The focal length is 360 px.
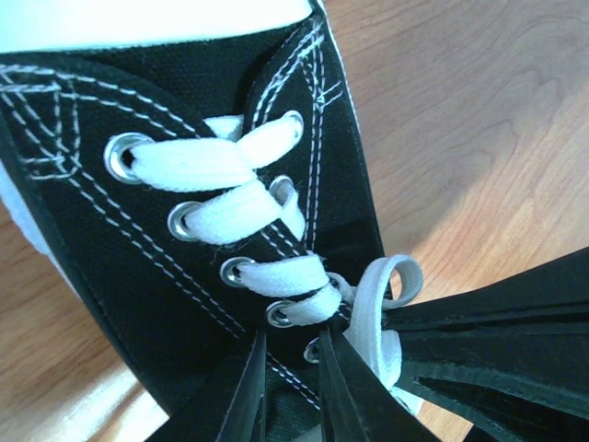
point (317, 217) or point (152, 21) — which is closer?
point (152, 21)

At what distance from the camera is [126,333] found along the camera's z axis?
0.076 metres

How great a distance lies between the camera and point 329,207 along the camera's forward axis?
107 millimetres

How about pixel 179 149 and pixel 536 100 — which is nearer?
pixel 179 149

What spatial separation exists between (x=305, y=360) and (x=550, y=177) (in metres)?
0.228

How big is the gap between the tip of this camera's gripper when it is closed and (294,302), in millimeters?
17

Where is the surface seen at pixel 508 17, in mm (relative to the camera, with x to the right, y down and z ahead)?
(117, -111, 191)

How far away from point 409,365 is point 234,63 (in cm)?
8.5

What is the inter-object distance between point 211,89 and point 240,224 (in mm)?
28

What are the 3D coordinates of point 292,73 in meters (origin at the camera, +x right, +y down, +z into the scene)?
(0.000, -0.035, 0.084)

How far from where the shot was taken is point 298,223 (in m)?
0.088

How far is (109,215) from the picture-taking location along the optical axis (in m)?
0.068

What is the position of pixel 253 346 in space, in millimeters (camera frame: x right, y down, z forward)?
(-8, 28, 82)

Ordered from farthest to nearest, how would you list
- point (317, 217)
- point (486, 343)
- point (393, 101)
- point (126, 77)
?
point (393, 101) > point (317, 217) > point (486, 343) > point (126, 77)

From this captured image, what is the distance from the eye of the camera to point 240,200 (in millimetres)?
71

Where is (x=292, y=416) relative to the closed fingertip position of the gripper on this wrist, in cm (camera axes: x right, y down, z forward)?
(0.0, 1.8, 0.2)

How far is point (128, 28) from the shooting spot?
0.062 metres

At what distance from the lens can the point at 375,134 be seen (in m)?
0.148

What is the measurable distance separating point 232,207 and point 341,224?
4.8 cm

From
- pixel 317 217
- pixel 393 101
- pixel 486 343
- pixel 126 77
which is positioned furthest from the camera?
pixel 393 101

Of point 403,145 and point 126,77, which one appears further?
point 403,145

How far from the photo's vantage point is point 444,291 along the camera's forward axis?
18.4 cm

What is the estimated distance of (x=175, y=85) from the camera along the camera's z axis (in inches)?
2.68

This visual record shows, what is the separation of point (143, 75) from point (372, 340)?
0.255ft

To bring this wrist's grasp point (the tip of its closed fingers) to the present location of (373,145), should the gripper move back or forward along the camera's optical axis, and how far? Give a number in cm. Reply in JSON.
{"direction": "forward", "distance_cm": 5.3}

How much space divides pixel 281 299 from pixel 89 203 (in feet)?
0.151

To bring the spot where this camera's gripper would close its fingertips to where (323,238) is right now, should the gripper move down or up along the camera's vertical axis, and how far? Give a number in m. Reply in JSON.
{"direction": "up", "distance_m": 0.030}
